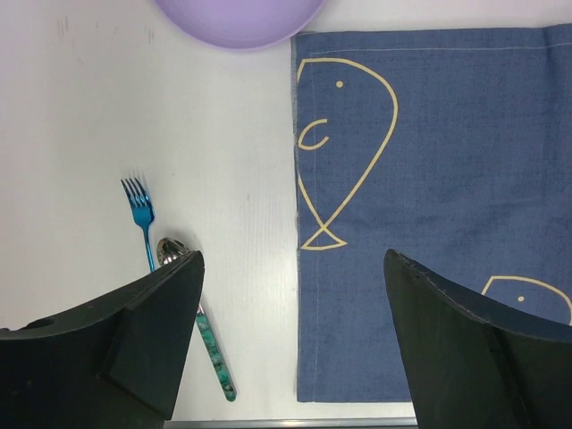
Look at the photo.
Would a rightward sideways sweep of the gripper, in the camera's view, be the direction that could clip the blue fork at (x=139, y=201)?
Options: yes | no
no
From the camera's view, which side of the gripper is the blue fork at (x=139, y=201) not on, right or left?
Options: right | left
right
